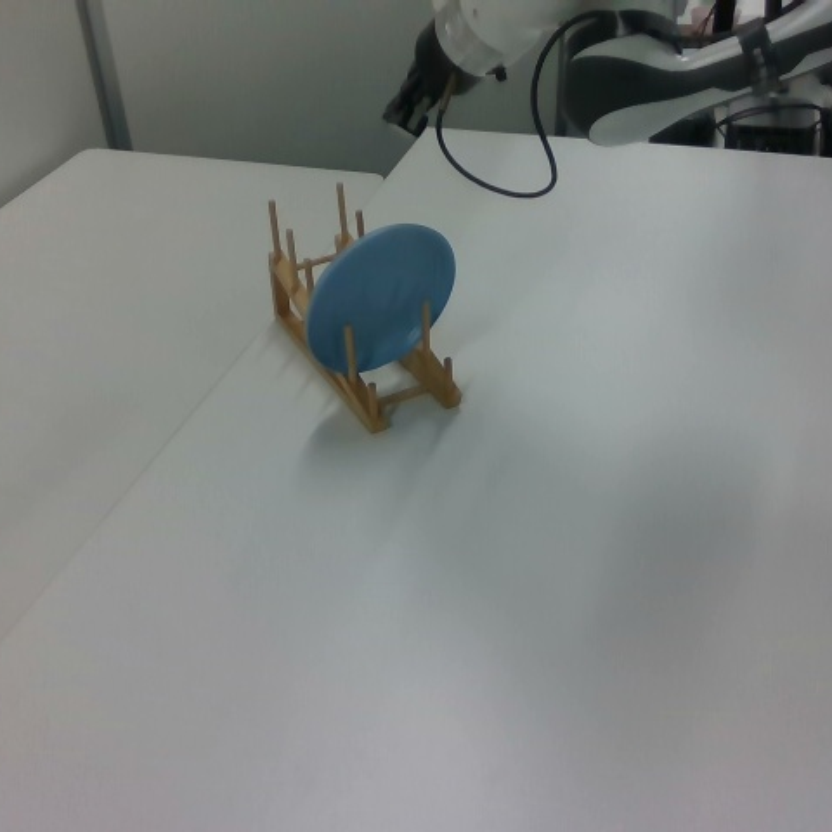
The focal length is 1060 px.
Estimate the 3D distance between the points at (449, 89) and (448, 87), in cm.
0.3
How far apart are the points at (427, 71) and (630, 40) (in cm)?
21.2
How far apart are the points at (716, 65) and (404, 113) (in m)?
0.314
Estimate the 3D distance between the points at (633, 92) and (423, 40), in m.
0.232
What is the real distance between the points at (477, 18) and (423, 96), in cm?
13.5
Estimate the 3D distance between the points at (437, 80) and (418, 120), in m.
0.051
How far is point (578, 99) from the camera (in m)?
0.897
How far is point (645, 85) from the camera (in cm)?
86.9
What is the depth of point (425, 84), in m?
1.036
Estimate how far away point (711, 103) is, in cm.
88.9
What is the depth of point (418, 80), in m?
1.054
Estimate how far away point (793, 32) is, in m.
0.830
